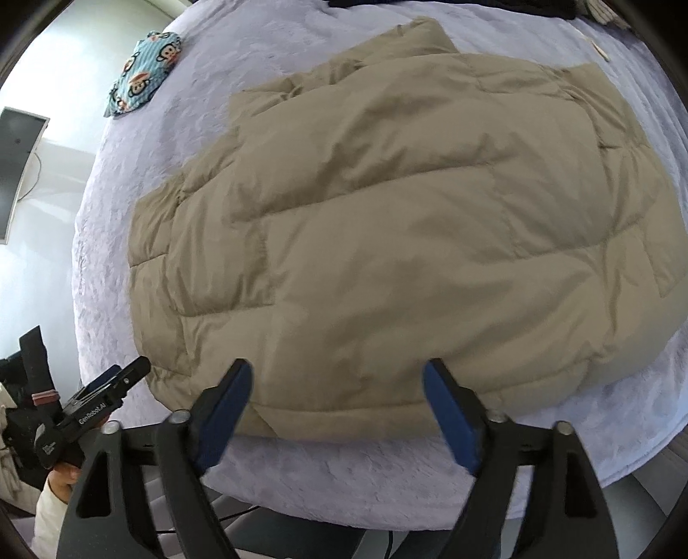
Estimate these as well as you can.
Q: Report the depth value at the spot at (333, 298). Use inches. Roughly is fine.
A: 5 inches
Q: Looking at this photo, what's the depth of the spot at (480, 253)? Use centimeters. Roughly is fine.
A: 10 centimeters
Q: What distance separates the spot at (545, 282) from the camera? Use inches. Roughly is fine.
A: 4 inches
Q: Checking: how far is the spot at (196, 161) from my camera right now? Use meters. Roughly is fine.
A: 0.17 meters
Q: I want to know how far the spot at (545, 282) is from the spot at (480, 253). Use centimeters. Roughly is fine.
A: 4 centimeters
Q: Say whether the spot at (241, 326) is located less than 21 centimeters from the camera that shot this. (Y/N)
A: Y
